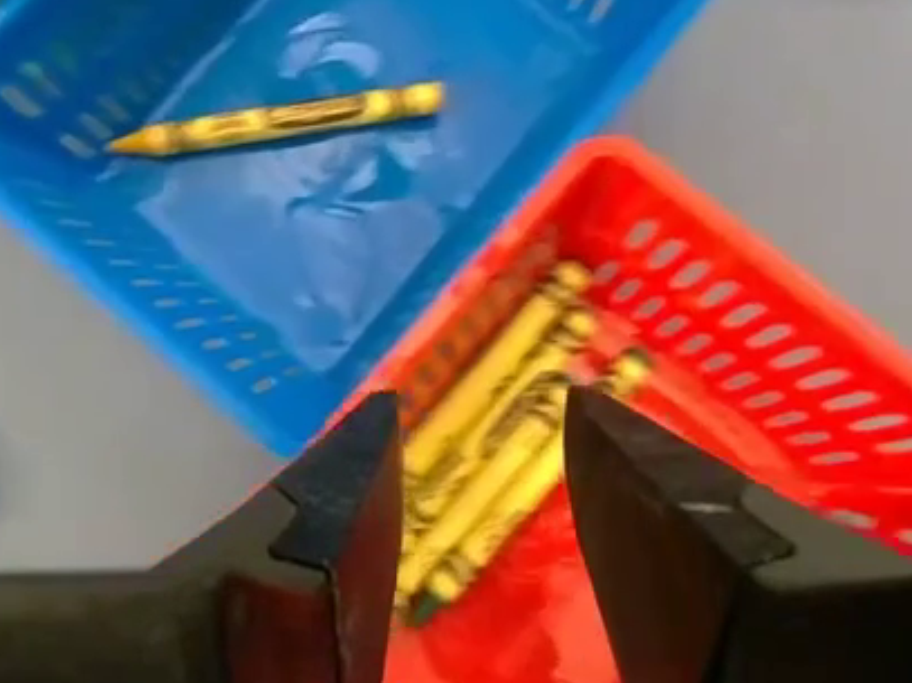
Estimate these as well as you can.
### How far to the side of the end effector does the red tray at (863, 379) lie? Use a full sentence.
To be in line with the red tray at (863, 379), the fingertips should slide 8.2 centimetres to the right.

### Give the along-axis distance from the fingertip plane to the red tray at (863, 379). Use a full sentence.
Looking down the gripper's axis, the fingertips are behind the red tray at (863, 379) by 3.8 centimetres.

